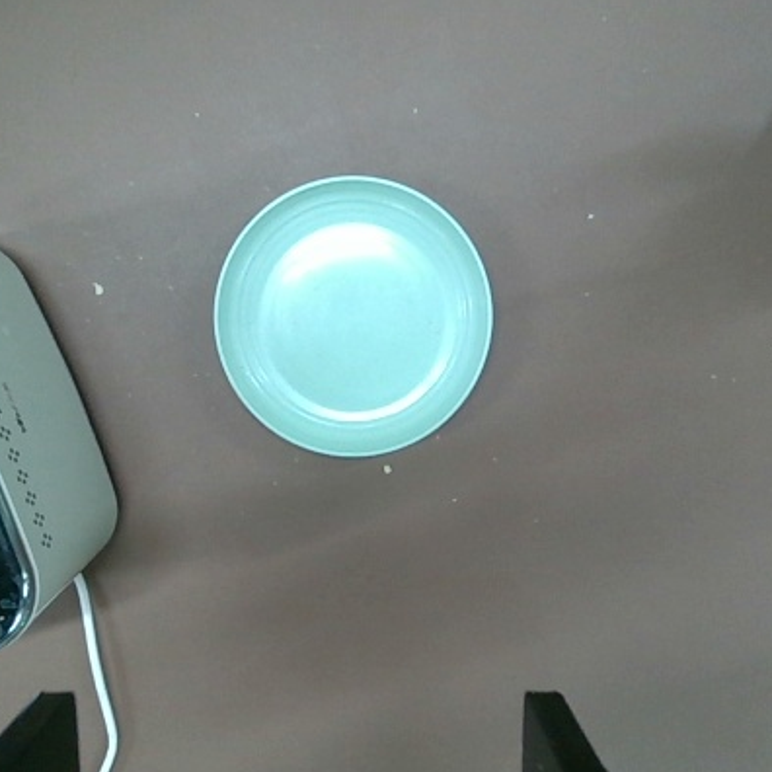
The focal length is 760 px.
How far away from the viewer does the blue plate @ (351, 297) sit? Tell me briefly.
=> 55.1 centimetres, roughly.
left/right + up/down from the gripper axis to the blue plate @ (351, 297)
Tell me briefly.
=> Shift 1.0 centimetres to the right and 11.8 centimetres up.
